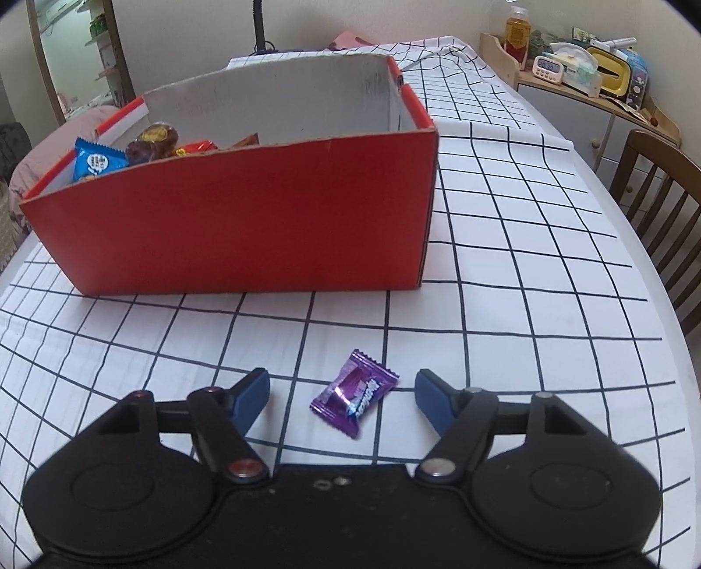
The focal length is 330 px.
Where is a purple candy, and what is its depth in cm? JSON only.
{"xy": [355, 391], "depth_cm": 15.6}
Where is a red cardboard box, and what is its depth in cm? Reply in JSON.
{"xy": [246, 236], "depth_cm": 16.6}
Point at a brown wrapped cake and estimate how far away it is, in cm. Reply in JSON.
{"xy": [153, 142], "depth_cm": 18.4}
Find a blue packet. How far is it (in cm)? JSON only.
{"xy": [96, 161], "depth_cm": 17.7}
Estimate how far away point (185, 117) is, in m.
0.29
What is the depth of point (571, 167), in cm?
31.0
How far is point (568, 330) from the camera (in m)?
0.18
